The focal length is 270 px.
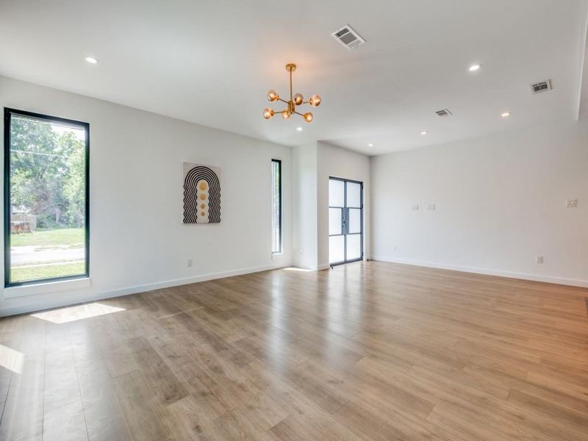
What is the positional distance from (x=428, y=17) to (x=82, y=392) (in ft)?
13.8

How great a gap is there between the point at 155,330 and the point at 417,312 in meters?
3.36

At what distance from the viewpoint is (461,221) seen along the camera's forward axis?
637 centimetres

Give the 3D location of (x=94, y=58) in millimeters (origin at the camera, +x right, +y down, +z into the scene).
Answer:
(-2285, -1856, 3057)

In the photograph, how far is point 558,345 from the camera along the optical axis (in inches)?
108

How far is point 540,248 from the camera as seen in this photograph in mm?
5348

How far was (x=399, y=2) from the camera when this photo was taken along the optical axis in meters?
2.21

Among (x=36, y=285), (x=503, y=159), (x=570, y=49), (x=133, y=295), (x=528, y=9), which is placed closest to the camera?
(x=528, y=9)

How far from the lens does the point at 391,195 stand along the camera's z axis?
25.2 ft

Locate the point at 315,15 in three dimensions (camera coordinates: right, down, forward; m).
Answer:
(0.19, -1.82, 2.37)

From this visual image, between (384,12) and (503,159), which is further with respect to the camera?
(503,159)

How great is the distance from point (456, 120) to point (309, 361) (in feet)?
16.4

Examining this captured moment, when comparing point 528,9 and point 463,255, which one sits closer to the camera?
point 528,9

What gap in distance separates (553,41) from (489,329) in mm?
3127

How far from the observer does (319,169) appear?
21.3 ft

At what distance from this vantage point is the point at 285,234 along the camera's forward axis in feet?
22.5

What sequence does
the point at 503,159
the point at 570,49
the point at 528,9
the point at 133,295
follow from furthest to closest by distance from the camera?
the point at 503,159, the point at 133,295, the point at 570,49, the point at 528,9

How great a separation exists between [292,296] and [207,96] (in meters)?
3.38

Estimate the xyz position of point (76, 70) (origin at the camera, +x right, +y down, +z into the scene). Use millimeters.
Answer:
(-2700, -1869, 3318)

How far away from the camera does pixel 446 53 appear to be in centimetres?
290

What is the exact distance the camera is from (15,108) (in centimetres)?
361

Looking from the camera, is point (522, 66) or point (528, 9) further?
point (522, 66)

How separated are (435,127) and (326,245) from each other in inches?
138
